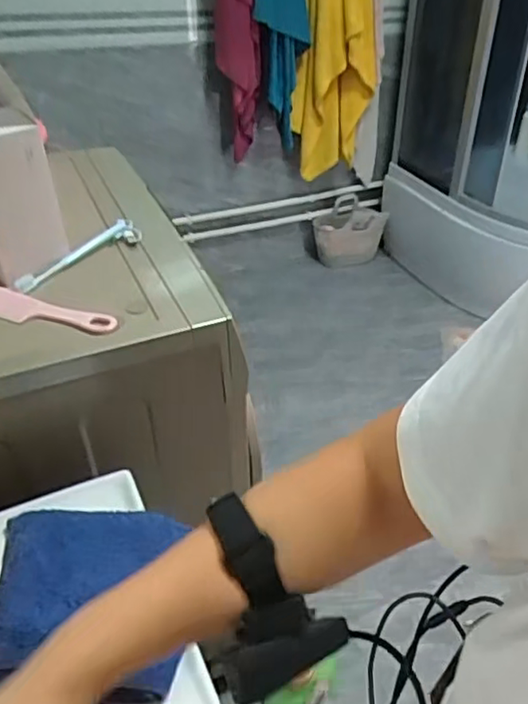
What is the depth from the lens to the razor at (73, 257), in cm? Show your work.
Edge pixels: (14, 286), (137, 229)
Actual size across the line of sight ≈ 18.3 cm
Size in the image = √((137 - 14)² + (286 - 229)²) = 136 px
Focal length ≈ 610 px
Depth = focal length × actual size / size in the image = 610 × 18.3 / 136 = 82.1 cm
